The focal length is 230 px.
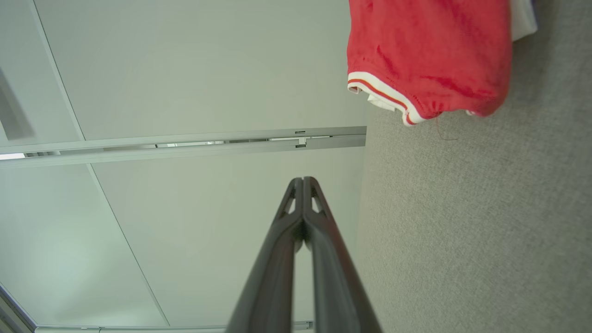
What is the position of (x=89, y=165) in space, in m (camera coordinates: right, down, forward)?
(-0.430, 0.004, 0.466)

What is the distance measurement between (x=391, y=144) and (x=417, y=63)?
12.6 centimetres

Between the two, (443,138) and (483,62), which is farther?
(443,138)

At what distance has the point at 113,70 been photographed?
401 millimetres

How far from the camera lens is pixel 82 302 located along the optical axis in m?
0.623

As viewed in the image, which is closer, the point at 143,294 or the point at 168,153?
the point at 168,153

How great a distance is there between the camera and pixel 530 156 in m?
0.110

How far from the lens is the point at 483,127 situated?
5.30 inches

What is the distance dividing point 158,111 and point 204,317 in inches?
24.37

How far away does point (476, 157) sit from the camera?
14.2 centimetres

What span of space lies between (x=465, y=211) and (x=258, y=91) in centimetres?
37.3

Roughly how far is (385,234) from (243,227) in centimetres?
35.8

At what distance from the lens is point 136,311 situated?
64.8cm

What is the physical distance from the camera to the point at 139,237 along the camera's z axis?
0.543 metres

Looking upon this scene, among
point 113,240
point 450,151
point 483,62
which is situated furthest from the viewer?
point 113,240

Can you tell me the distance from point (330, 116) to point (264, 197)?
0.229 meters

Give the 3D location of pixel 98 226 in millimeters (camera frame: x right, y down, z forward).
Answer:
(-466, 148, 527)

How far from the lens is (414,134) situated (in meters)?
0.203

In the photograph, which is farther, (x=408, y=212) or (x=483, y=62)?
(x=408, y=212)

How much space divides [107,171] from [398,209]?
55.4cm

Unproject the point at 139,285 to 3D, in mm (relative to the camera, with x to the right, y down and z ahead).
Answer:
(-422, 329, 606)

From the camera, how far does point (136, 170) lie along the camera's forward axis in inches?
18.71

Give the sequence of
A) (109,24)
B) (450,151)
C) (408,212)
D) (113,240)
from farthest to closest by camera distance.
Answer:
(113,240), (109,24), (408,212), (450,151)
